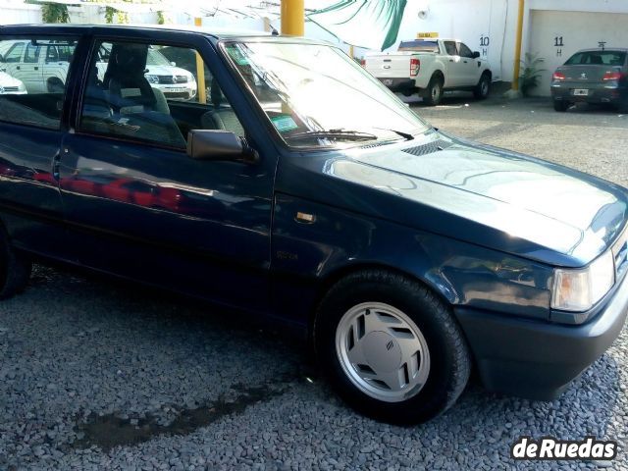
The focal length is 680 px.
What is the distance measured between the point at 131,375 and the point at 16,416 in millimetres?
581

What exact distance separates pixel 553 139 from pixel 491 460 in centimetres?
986

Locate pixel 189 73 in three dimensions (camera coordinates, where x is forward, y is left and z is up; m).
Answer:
(3.63, 0.66, 0.87)

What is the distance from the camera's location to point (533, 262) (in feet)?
8.59

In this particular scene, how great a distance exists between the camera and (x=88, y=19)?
2183 cm

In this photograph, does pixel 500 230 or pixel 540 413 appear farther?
pixel 540 413

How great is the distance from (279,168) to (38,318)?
203cm

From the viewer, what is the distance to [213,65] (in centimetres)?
335

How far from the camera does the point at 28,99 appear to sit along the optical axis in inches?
158

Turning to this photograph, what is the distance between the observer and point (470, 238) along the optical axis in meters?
2.70

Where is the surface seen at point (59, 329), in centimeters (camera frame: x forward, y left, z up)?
(402, 150, -55)

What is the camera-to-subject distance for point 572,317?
8.62 ft

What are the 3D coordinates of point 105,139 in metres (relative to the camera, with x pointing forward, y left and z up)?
(3.63, 1.11, 0.51)

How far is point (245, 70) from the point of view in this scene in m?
3.38

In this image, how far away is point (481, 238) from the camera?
8.80 feet

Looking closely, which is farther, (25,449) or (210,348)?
(210,348)

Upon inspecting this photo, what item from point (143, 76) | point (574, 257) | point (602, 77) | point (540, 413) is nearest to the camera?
point (574, 257)

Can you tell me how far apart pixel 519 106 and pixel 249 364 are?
52.6ft

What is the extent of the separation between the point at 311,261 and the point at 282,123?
705mm

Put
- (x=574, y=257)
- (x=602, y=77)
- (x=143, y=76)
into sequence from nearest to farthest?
(x=574, y=257) < (x=143, y=76) < (x=602, y=77)

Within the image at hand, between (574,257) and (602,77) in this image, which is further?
(602,77)

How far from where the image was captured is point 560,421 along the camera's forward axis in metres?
3.10

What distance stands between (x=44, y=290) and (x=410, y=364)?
2.81 meters
